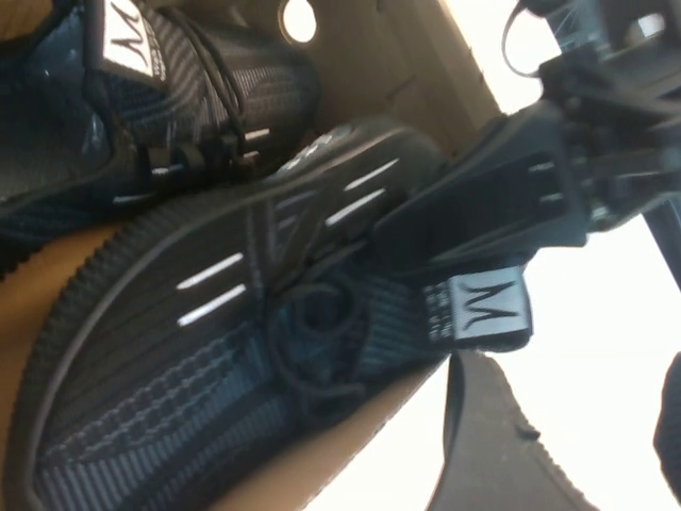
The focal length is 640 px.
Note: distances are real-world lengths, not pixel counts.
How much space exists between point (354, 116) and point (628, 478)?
40.8 cm

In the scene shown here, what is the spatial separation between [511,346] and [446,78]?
159mm

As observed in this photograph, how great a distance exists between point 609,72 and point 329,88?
7.76 inches

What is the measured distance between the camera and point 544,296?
56.3 cm

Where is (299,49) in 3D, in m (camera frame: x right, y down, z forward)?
(-0.022, -0.130, 0.381)

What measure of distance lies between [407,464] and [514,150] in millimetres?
249

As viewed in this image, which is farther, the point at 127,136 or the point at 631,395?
the point at 631,395

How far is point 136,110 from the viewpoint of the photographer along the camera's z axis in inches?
9.19

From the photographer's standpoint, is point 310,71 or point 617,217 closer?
point 617,217

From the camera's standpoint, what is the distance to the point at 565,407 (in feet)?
1.75

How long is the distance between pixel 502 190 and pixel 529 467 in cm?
15.8

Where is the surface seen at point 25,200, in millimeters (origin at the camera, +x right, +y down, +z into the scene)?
(-100, -22, 210)

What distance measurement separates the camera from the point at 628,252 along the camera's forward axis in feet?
2.29

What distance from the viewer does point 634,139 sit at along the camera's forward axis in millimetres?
203

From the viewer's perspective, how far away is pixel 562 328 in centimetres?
56.7

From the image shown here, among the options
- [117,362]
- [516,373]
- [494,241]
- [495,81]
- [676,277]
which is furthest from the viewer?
[676,277]

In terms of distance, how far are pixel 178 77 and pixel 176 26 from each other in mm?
30

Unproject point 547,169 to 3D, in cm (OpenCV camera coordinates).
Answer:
(6.8, -3.2, 20.9)

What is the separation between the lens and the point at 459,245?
0.23 metres

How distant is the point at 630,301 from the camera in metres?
0.67

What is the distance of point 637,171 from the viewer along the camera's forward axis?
0.667 ft

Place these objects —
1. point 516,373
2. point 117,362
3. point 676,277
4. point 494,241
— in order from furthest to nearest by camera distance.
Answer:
point 676,277 → point 516,373 → point 494,241 → point 117,362

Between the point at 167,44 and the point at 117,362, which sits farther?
the point at 167,44
